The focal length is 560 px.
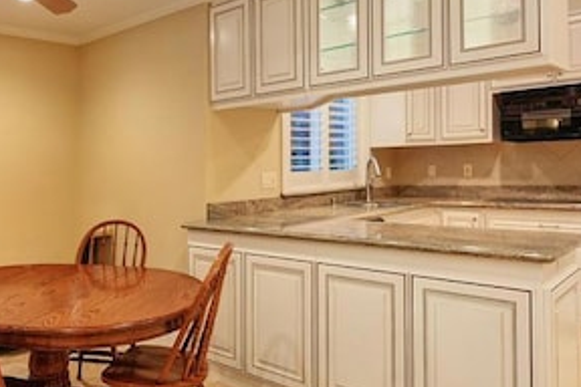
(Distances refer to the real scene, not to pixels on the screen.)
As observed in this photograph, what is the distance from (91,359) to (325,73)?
204 cm

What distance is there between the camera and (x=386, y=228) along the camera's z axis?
308 centimetres

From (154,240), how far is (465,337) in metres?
2.19

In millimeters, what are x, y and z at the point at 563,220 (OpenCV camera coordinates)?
(1890, 175, 4439)

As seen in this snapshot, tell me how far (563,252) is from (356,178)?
2.69 meters

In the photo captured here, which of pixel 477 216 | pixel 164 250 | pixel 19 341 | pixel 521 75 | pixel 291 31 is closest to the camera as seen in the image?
pixel 19 341

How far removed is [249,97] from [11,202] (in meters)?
2.10

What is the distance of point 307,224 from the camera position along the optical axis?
3.31 metres

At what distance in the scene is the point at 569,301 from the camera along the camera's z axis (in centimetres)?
264

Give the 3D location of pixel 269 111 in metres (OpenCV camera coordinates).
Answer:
(-0.18, -0.59, 4.01)

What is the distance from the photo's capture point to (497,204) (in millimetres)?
4658

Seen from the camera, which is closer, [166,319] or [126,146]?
[166,319]

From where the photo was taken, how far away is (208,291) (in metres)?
2.19

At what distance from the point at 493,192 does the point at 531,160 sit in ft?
1.33

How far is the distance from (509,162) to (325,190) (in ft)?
5.58

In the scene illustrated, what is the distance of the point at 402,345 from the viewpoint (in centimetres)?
265

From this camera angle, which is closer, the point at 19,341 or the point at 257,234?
the point at 19,341

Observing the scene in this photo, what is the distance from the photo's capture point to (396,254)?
264 centimetres

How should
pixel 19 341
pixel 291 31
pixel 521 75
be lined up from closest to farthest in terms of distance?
pixel 19 341 < pixel 521 75 < pixel 291 31

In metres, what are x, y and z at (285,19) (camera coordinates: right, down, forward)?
(-0.05, -1.02, 3.24)

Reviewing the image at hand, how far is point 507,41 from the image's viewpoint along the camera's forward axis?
2.54 metres

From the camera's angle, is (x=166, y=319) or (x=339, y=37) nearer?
(x=166, y=319)

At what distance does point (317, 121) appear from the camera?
4523mm
